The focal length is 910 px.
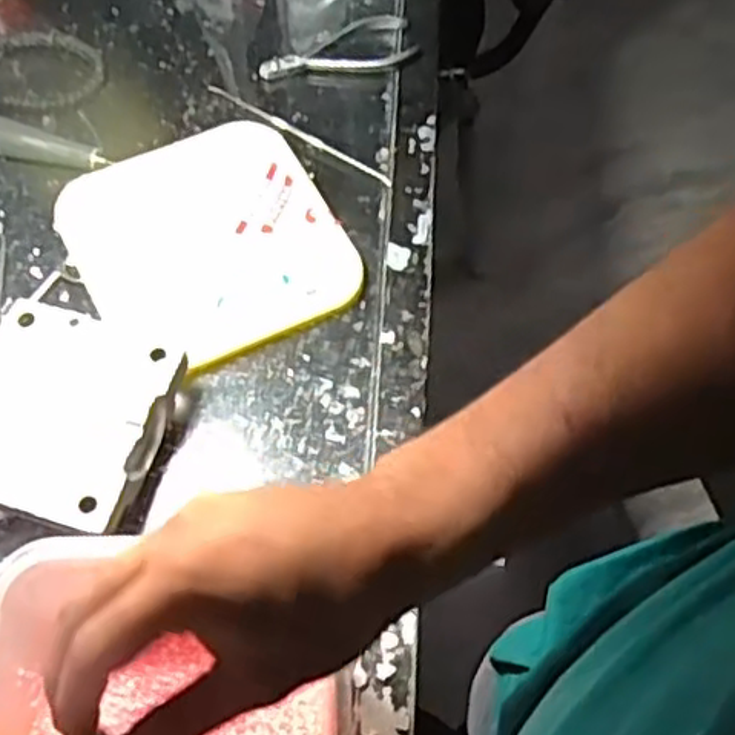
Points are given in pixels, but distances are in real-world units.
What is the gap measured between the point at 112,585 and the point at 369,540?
0.301 feet

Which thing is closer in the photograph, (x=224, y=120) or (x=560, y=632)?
(x=560, y=632)

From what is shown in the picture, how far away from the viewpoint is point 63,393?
52.7 centimetres

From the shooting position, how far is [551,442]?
1.098ft

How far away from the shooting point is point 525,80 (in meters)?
1.768

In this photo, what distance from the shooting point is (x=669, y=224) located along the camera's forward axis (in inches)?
67.71

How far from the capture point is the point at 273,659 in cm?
31.2

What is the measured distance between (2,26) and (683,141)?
4.638ft

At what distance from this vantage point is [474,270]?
1754 mm

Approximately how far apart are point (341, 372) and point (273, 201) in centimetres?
14.4

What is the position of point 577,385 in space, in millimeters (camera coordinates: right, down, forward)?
(76, 7, 339)

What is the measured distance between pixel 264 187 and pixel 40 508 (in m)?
0.292

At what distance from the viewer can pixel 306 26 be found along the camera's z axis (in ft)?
3.338

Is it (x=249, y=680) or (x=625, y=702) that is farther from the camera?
(x=249, y=680)

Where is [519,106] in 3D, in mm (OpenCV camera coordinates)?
(285, -493, 1778)

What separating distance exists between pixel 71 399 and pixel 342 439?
0.169m

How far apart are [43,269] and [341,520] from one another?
39.0cm

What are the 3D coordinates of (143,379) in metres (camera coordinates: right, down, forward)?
(-0.133, 0.007, 0.536)

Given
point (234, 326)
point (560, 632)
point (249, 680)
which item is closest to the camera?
point (249, 680)

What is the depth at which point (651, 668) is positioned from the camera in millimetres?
277

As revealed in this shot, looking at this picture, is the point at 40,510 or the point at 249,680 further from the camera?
the point at 40,510

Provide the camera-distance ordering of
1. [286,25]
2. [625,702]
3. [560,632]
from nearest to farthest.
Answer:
[625,702] → [560,632] → [286,25]

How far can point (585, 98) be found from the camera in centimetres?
183.2
